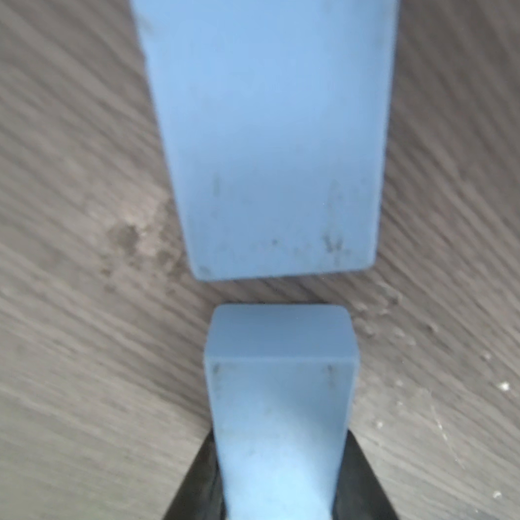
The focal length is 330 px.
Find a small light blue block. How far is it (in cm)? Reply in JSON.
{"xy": [285, 342], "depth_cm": 6.4}
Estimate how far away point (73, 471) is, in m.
0.10
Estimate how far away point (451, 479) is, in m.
0.11
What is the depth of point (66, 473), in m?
0.10
